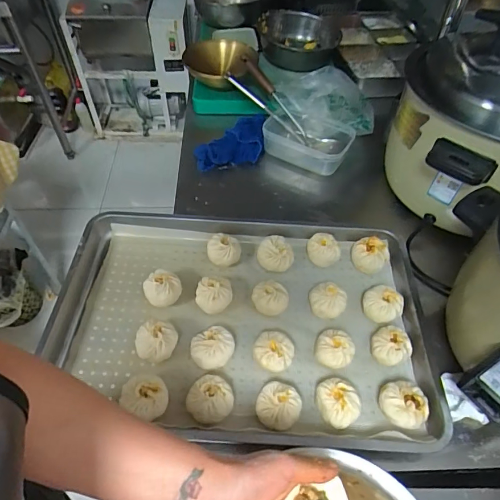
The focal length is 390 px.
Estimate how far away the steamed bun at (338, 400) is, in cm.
54.8
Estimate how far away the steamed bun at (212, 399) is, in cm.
54.4
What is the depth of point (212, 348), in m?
0.56
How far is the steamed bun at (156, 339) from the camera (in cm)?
59.7
